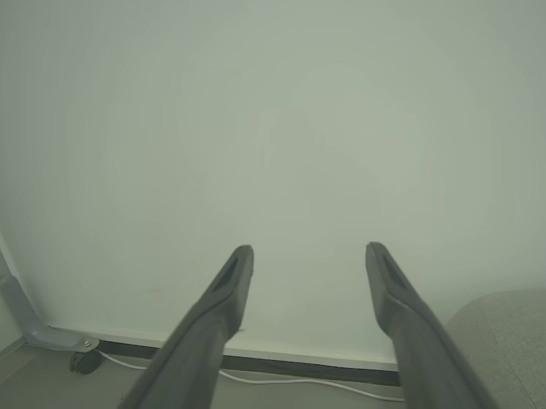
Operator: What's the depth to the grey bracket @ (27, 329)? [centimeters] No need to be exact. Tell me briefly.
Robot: From the lens, the grey bracket @ (27, 329) is about 74 cm away.
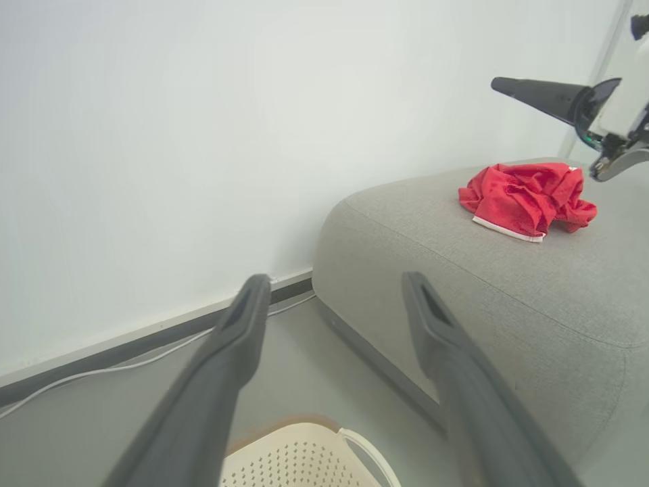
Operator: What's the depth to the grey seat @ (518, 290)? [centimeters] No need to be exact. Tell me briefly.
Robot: From the lens, the grey seat @ (518, 290) is about 41 cm away.
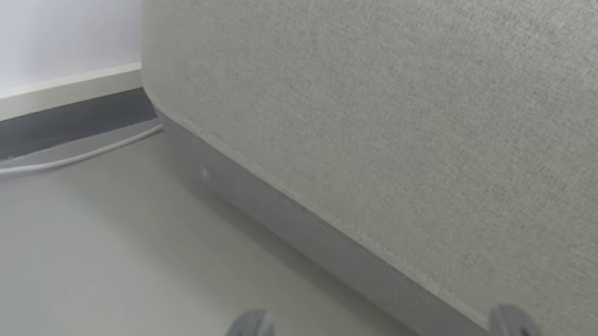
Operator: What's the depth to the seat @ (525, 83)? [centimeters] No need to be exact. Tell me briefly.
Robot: From the lens, the seat @ (525, 83) is about 31 cm away.
